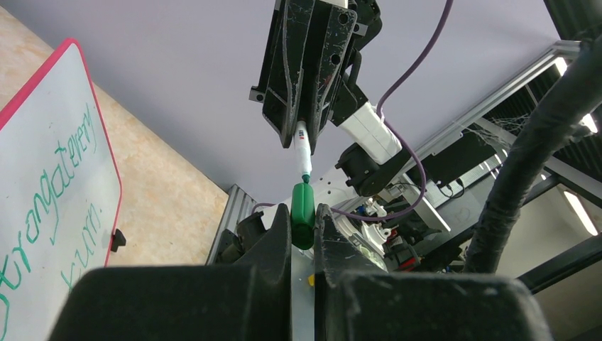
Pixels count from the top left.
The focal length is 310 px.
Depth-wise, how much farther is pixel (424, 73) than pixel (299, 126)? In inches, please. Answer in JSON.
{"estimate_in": 23.3}
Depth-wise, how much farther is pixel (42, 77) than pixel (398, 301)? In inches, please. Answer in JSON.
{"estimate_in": 10.5}
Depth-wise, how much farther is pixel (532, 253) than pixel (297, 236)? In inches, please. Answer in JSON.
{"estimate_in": 151.0}
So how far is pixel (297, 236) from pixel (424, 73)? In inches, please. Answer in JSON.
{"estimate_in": 31.7}
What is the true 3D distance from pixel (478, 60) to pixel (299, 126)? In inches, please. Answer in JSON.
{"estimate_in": 30.8}
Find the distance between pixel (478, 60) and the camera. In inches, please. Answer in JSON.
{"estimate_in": 31.5}
